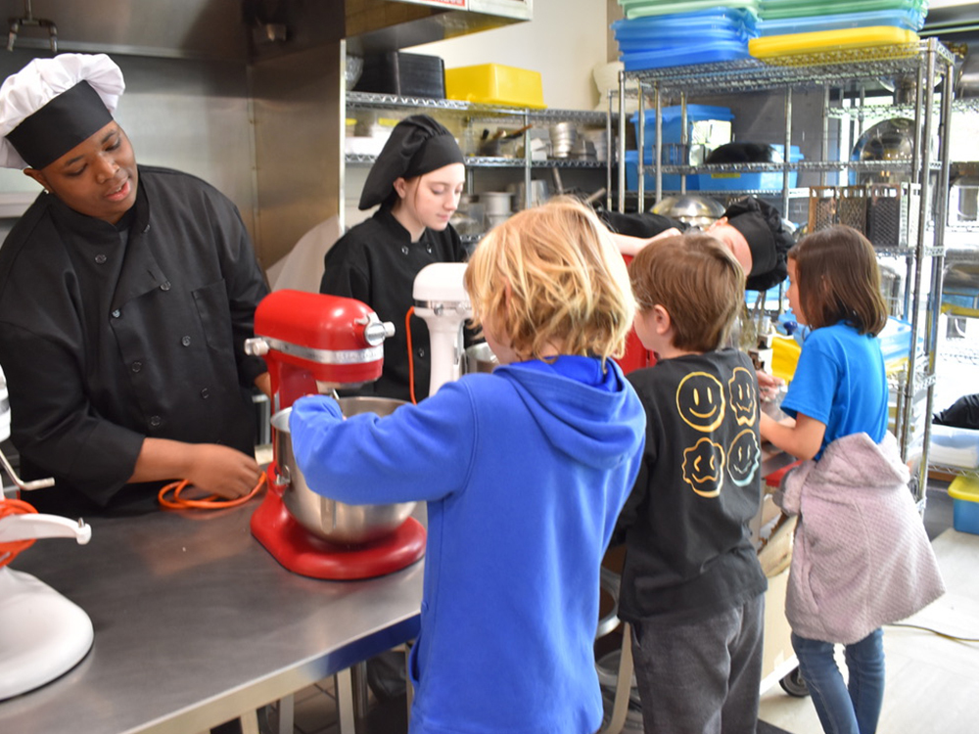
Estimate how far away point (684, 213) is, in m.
2.979
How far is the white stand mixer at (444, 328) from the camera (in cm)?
155.4
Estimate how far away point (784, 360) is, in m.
2.779
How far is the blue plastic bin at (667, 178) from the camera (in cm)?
470.7
